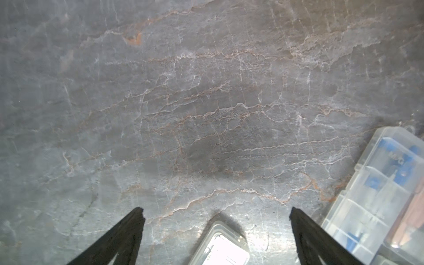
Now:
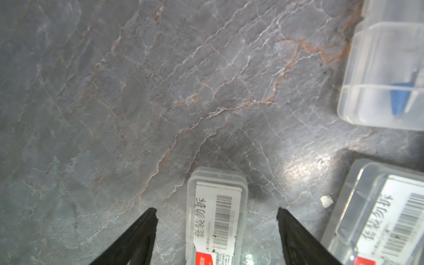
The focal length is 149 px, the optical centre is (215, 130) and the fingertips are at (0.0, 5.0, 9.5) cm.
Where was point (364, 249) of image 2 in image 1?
out of view
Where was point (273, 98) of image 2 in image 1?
[286, 202]
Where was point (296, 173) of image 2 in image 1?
[280, 259]
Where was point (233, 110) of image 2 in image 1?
[260, 196]
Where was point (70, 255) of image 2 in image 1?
[52, 239]
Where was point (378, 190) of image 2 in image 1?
out of view
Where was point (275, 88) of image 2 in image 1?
[289, 197]
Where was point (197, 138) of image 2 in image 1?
[228, 200]
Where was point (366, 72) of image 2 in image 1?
[341, 221]
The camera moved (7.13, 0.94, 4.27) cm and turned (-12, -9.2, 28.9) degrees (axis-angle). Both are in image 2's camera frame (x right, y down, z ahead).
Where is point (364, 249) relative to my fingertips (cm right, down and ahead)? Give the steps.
In image 1: out of view, so can't triangulate
Estimated depth ≈ 9.1 cm
Right of the camera ≈ 9.1 cm
Down from the camera ≈ 6.8 cm
From the fingertips = (right, down, depth) − fingertips = (9.1, 6.8, 9.1) − (0.0, 5.0, 9.5) = (9.1, 1.8, -0.4) cm
Between the fingers? no
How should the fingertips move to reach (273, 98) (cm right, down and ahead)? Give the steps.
In image 1: (286, 202)
Lens distortion: small
With the camera's turn undone = (286, 202) rotated by (12, 9.2, -28.9) degrees = (333, 123)
Shift in x = 333 − 273 = 60 px
Pixels from centre = 333 − 215 = 118 px
Depth = (focal length × move right − pixels from centre × move ahead) / shift = (149 × 7.13 − 118 × 4.27) / 60 = (1062.37 − 503.86) / 60 = 558.51 / 60 = 9.3 cm
Right of the camera = (x − centre x) × depth / focal length = (273 − 215) × 9.3 / 149 = 3.6 cm
Down from the camera = (y − centre y) × depth / focal length = (98 − 130) × 9.3 / 149 = -2.0 cm
From the fingertips = (right, down, depth) − fingertips = (3.6, -2.0, 9.3) − (0.0, 5.0, 9.5) = (3.6, -7.0, -0.2) cm
Between the fingers? no
